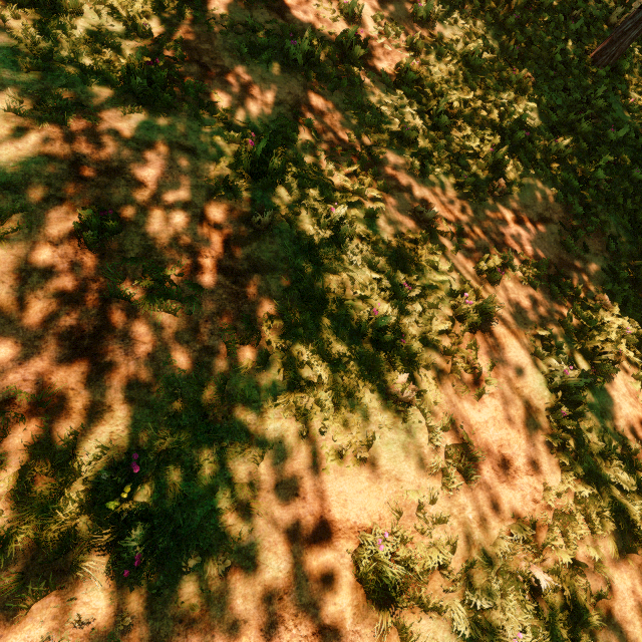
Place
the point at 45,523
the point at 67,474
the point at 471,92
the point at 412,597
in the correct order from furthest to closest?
the point at 471,92, the point at 412,597, the point at 67,474, the point at 45,523

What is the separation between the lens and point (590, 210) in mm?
7277

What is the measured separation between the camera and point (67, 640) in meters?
2.52

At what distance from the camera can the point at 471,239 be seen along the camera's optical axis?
5.94 meters

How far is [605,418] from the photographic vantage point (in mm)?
5016

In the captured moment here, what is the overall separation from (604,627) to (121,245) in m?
7.34

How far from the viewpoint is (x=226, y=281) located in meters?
4.11

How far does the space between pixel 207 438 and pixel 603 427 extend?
5.76m

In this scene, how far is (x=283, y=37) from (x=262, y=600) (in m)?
8.93

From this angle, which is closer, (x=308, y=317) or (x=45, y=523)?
(x=45, y=523)

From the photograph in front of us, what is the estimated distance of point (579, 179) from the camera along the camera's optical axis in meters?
7.52

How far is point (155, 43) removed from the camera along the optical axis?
5.45 m

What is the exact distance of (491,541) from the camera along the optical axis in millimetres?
3781

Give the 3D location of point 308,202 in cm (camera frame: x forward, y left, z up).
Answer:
(500, 20, 185)

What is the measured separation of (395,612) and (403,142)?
7.25m

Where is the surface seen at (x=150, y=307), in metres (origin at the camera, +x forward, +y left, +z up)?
(3.69, 1.96, 0.16)

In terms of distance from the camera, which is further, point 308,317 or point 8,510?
point 308,317

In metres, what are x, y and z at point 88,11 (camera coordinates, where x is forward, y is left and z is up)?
(5.28, 3.82, 5.09)

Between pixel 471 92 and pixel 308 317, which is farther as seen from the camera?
pixel 471 92

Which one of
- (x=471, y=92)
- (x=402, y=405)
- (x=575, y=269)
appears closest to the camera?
(x=402, y=405)

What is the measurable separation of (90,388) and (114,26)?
605cm

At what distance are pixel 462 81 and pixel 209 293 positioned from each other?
7.92 metres

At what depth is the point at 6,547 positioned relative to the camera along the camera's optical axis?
8.55 ft
